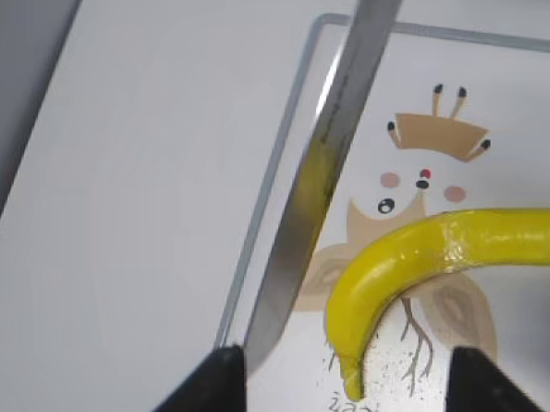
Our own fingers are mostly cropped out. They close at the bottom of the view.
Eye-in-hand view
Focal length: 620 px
Q1. How far from the tips of my gripper is the banana (centimetres)? Answer in a sentence.
A1. The gap between the jaw tips and the banana is about 24.7 centimeters.

